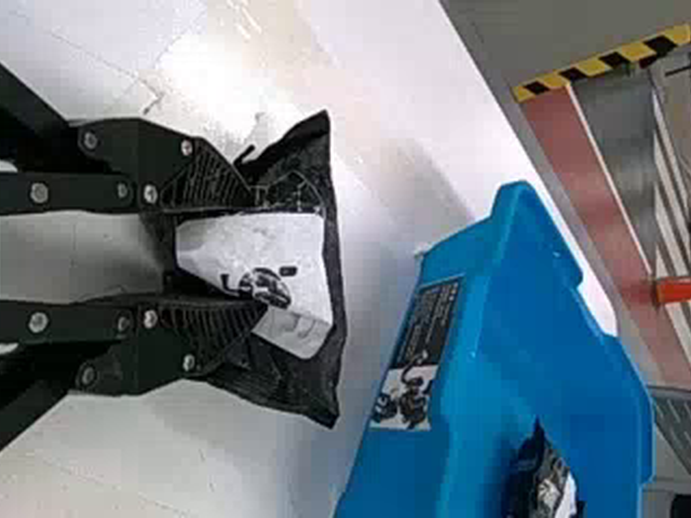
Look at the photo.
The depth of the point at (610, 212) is 284 cm.
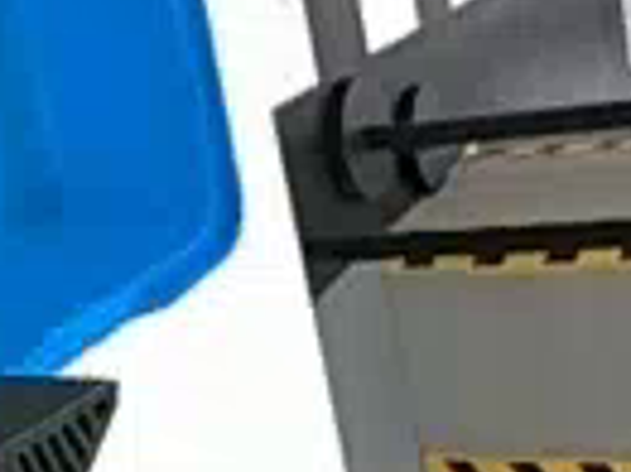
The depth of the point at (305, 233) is 242 cm.
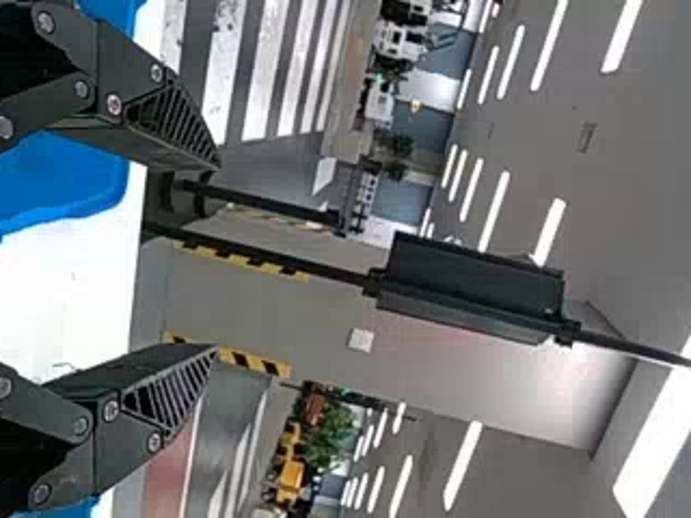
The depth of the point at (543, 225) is 461 cm.
